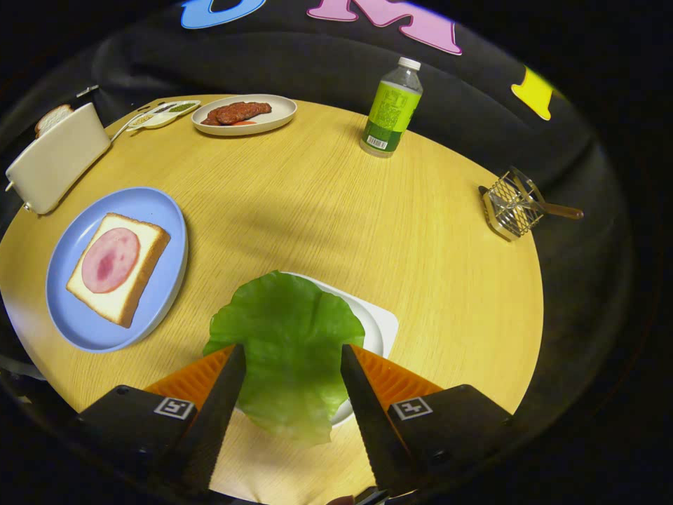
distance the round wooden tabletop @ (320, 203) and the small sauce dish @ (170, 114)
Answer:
46.0 cm
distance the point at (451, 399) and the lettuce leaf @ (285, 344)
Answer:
11.2 cm
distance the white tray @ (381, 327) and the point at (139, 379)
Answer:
23.9 cm
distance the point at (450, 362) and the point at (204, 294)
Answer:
25.6 cm
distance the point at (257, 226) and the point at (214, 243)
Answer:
5.0 cm
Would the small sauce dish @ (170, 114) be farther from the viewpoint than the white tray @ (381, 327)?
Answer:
yes
